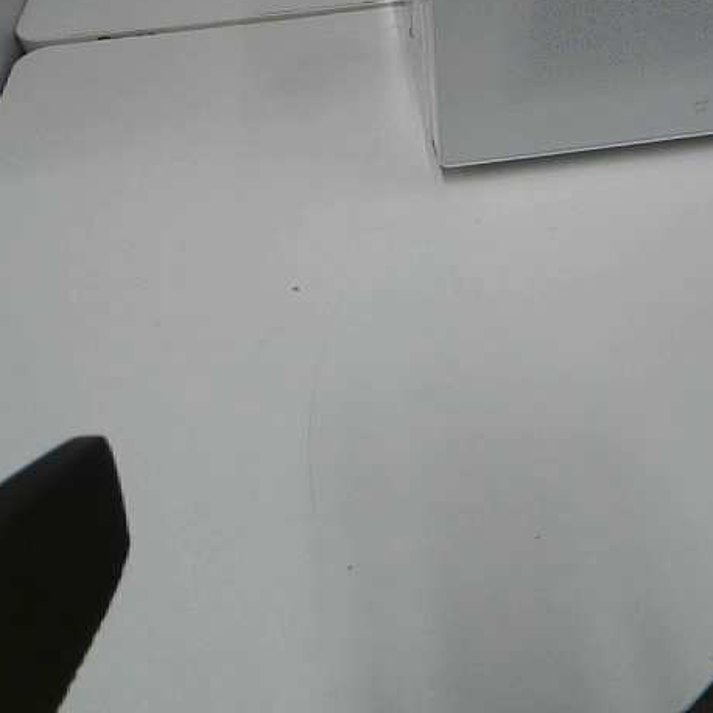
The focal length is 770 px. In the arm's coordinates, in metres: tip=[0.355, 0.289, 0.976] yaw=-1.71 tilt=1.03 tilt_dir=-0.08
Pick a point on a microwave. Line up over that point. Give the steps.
Microwave: pixel (667, 61)
Spot straight below the gripper: below the picture
Error right in the picture ~ 0.132 m
Error up in the picture ~ 0.361 m
Picture right, in the arm's axes = (cos(yaw), sin(yaw)) = (cos(-1.71), sin(-1.71)) = (-0.139, -0.990)
Picture up, in the arm's axes = (-sin(yaw), cos(yaw)) = (0.990, -0.139)
Move = error right * picture right + error up * picture up = 0.132 * (-0.139, -0.990) + 0.361 * (0.990, -0.139) = (0.339, -0.181) m
Goal = tip + move = (0.355, 0.289) + (0.339, -0.181) = (0.694, 0.108) m
Length of the move = sqrt(0.339**2 + (-0.181)**2) = 0.384 m
Lined up to begin with (within 0.02 m)? 0.384 >= 0.02, so no
